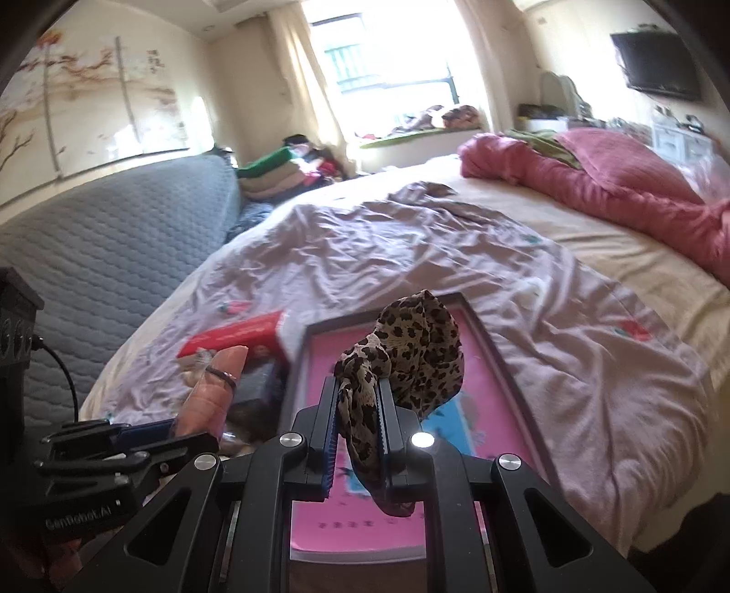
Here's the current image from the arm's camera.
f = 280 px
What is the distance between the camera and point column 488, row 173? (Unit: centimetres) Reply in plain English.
Looking through the camera, point column 488, row 173 is about 94.2 cm away.
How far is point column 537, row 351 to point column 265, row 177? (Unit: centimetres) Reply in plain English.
Measured in 3D, the distance from point column 537, row 351 to point column 265, row 177 is 197.1 cm.
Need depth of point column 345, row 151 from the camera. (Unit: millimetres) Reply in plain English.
Point column 345, row 151 has a depth from the camera of 2316 mm.
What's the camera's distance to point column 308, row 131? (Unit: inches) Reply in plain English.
Point column 308, row 131 sits 91.8 in from the camera.
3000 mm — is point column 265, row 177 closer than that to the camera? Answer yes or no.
yes
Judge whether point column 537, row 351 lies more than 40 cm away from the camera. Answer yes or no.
no
